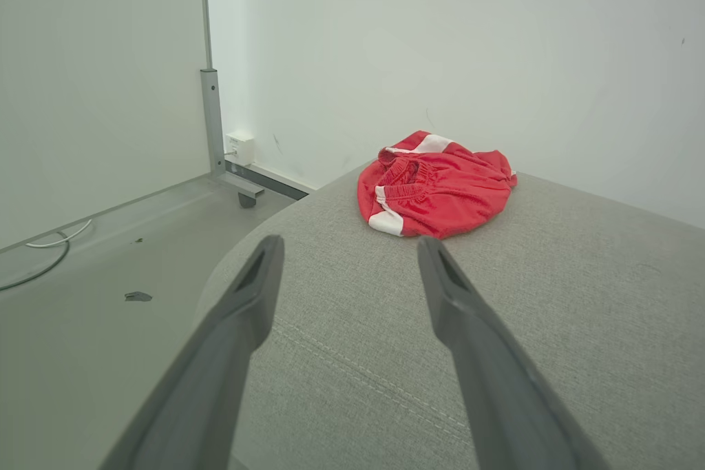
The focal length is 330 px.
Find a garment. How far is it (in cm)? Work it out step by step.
Location: (434, 191)
Edges: (363, 170), (504, 209)
Size in pixels = sqrt((504 - 363)^2 + (209 - 170)^2) = 146 px
Actual size: about 17.1 cm
Distance from the camera = focal length * actual size / size in pixels = 330 * 17.1 / 146 = 38.7 cm
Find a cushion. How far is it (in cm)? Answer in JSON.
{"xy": [586, 318], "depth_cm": 26.4}
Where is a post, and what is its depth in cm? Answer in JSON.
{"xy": [213, 121], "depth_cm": 91.4}
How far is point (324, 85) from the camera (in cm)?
87.6
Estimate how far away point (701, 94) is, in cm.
52.8
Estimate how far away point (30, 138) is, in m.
0.605
